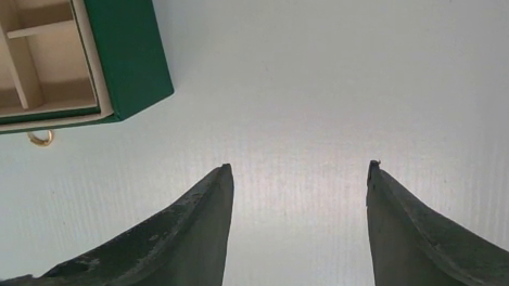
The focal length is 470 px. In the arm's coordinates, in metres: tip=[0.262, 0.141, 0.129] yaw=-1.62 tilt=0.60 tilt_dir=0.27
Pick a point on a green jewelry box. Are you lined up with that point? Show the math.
Green jewelry box: at (3, 42)
Going straight down, the gripper lands at: (345, 83)
Error right in the picture ≈ -0.166 m
Error up in the picture ≈ 0.026 m
Picture right, in the arm's axes = (cos(yaw), sin(yaw)) = (cos(-1.62), sin(-1.62)) = (-0.049, -0.999)
Picture up, in the arm's axes = (-sin(yaw), cos(yaw)) = (0.999, -0.049)
Move = error right * picture right + error up * picture up = -0.166 * (-0.049, -0.999) + 0.026 * (0.999, -0.049) = (0.034, 0.165) m
Target = tip + move = (0.262, 0.141) + (0.034, 0.165) = (0.296, 0.306) m
Distance to move = sqrt(0.034^2 + 0.165^2) = 0.168 m
Lined up (within 0.02 m)? 0.168 >= 0.02, so no
